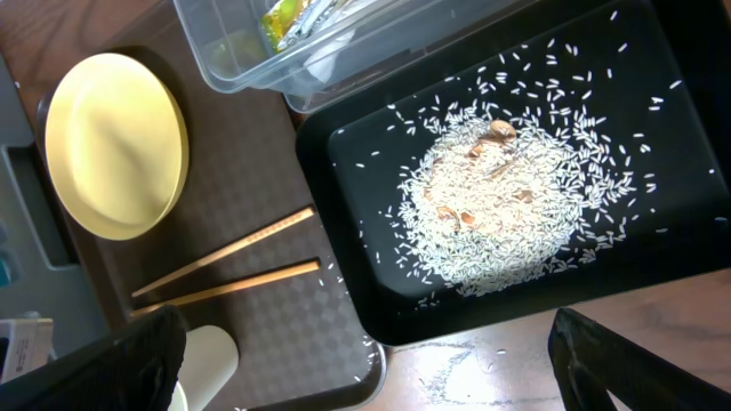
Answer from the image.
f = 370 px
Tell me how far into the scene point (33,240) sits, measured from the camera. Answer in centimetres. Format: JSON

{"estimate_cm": 39.5}

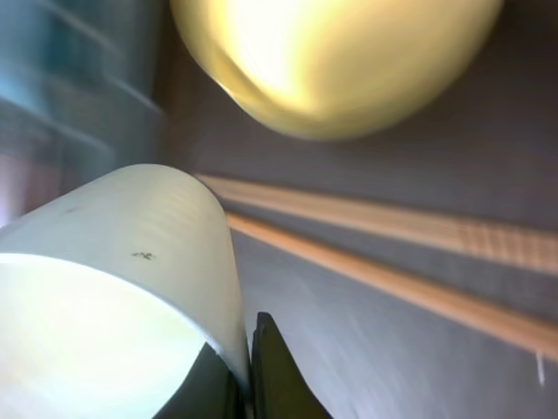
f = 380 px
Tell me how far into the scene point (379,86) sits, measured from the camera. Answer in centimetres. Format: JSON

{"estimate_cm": 24.0}

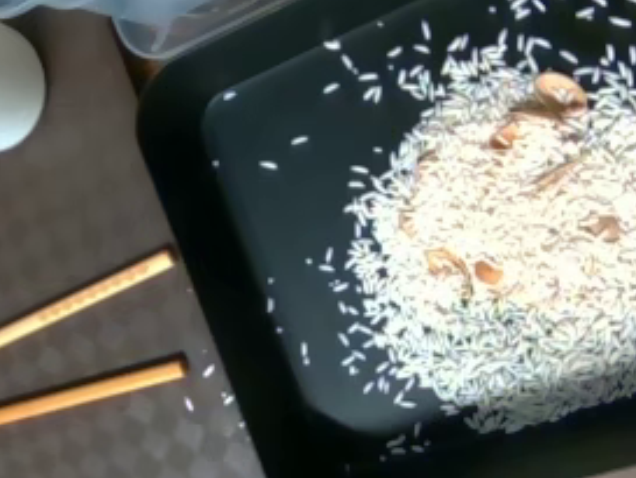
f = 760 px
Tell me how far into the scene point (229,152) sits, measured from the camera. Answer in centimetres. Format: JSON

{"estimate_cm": 31.4}

